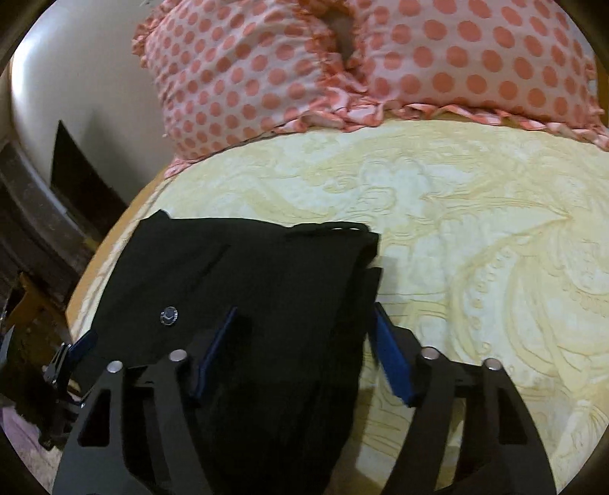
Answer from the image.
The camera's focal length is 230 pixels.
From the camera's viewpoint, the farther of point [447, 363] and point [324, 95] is point [324, 95].
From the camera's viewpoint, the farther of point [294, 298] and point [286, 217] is point [286, 217].
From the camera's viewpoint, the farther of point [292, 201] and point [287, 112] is point [287, 112].
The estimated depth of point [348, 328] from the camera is ten centimetres.
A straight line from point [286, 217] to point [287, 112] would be twenty-one centimetres long.
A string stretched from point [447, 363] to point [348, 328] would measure four centimetres.
